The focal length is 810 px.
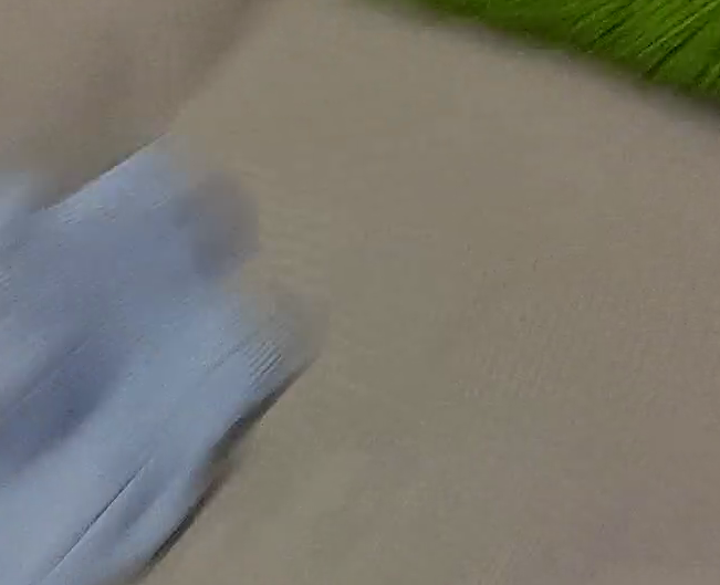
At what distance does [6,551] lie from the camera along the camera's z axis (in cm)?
20.2

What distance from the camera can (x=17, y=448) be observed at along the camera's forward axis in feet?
0.700

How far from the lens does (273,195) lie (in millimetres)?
253

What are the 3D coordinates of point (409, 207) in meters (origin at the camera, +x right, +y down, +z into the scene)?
(0.016, -0.026, 0.250)

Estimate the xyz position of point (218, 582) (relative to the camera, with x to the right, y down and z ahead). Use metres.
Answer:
(-0.036, 0.076, 0.205)

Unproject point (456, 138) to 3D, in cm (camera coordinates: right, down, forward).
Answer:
(3.2, -4.9, 25.8)

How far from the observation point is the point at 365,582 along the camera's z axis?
0.203 m

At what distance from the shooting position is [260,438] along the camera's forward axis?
0.728ft

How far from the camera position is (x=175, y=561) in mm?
207

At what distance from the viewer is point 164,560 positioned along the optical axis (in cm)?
20.8

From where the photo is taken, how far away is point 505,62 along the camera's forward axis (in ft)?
0.876

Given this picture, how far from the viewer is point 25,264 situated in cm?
23.0
